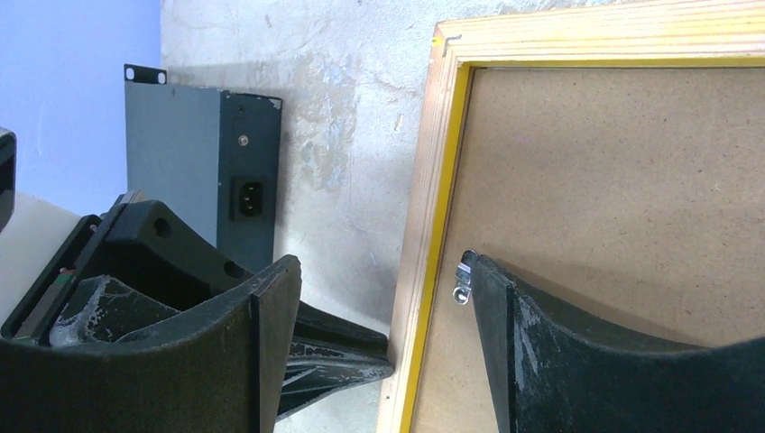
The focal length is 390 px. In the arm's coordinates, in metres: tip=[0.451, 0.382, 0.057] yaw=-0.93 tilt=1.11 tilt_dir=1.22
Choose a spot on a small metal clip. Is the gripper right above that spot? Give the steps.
Small metal clip: pixel (463, 289)
Spot straight below the gripper: (425, 257)
Error right in the picture: about 0.013 m
Error up in the picture: about -0.013 m
Picture right, in the arm's axes = (cos(yaw), sin(yaw)) = (cos(-0.93), sin(-0.93)) = (0.598, -0.802)
Picture up, in the arm's axes = (-sin(yaw), cos(yaw)) = (0.802, 0.598)
Move = error right * picture right + error up * picture up = 0.013 * (0.598, -0.802) + (-0.013) * (0.802, 0.598) = (-0.003, -0.018) m
Target = tip + move = (0.451, 0.382) + (-0.003, -0.018) = (0.448, 0.364) m
Length of the move = sqrt((-0.003)^2 + (-0.018)^2) = 0.018 m
Lined up (within 0.02 m)? 0.018 < 0.02, so yes
